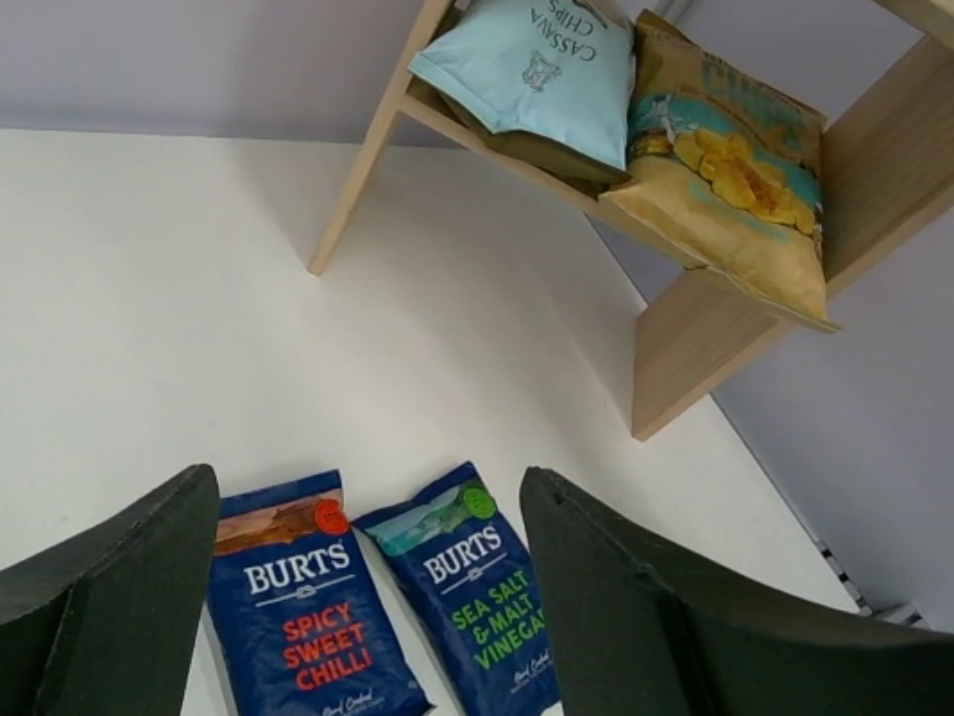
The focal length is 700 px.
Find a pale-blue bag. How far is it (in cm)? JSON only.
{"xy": [534, 61], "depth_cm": 52.3}
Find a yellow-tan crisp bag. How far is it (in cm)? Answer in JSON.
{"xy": [725, 169], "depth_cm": 53.8}
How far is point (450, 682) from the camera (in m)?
0.511
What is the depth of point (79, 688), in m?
0.079
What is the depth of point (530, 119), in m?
0.522
